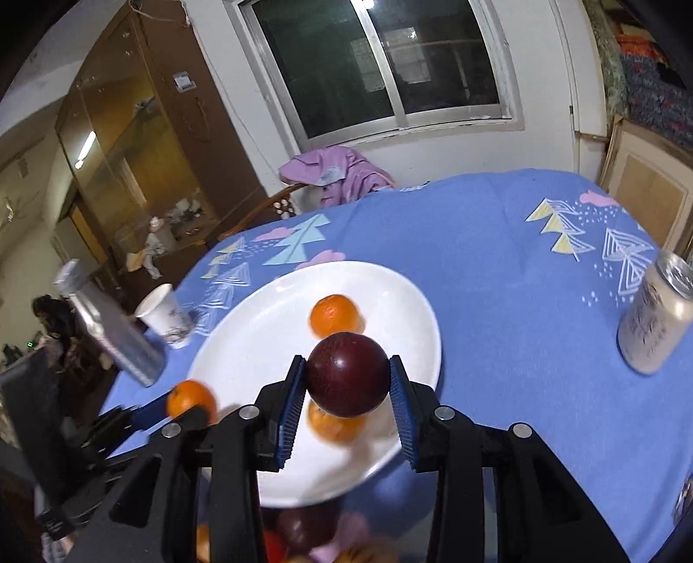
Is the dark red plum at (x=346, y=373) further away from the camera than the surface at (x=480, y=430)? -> yes
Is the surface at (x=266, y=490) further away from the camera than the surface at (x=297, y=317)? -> no
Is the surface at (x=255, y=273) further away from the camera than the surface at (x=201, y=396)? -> yes
